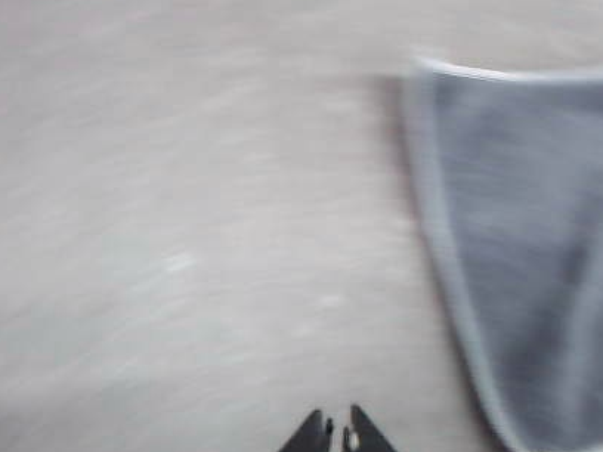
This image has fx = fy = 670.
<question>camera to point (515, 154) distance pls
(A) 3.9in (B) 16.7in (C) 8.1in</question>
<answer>(B) 16.7in</answer>
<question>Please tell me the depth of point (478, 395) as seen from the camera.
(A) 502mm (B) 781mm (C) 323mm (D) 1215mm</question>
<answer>(C) 323mm</answer>
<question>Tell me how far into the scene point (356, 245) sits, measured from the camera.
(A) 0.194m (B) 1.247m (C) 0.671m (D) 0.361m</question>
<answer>(D) 0.361m</answer>
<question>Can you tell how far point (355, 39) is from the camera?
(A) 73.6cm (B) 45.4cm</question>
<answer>(B) 45.4cm</answer>
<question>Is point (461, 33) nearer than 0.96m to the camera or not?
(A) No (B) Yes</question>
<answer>(B) Yes</answer>
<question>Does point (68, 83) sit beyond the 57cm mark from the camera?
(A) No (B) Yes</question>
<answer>(A) No</answer>
